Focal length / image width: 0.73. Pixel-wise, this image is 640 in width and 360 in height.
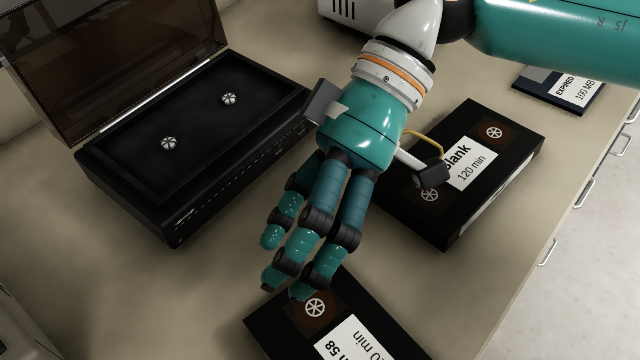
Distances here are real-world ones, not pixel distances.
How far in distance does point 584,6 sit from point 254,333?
35.4 centimetres

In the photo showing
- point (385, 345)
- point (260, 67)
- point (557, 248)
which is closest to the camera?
point (385, 345)

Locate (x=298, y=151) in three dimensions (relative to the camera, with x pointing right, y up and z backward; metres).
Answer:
(-0.026, 0.035, -0.576)

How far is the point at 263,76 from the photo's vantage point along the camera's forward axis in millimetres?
581

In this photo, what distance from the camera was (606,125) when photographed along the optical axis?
0.576m

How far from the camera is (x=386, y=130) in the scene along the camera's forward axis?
0.323 meters

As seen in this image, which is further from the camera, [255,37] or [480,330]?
[255,37]

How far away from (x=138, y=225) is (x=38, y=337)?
157 mm

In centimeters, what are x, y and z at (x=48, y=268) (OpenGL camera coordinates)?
(-28.1, -9.2, -49.0)

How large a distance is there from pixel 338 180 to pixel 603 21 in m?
0.208

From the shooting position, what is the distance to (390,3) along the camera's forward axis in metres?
0.639

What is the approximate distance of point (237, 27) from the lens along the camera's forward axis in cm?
75.5

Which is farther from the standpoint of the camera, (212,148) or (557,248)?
(557,248)

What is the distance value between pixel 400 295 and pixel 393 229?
0.075m

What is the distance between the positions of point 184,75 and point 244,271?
0.265 meters

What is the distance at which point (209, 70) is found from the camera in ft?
1.938

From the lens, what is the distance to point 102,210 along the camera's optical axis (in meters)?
0.534

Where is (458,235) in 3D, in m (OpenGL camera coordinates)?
(0.141, -0.056, -0.480)

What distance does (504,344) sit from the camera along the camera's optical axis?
1.304 metres

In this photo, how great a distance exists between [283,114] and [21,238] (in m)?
0.317

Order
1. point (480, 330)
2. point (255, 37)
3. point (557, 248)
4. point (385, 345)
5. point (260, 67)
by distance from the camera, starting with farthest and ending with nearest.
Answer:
point (557, 248) → point (255, 37) → point (260, 67) → point (480, 330) → point (385, 345)

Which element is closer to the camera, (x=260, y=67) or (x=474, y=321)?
(x=474, y=321)

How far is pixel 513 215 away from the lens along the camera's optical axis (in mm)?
501
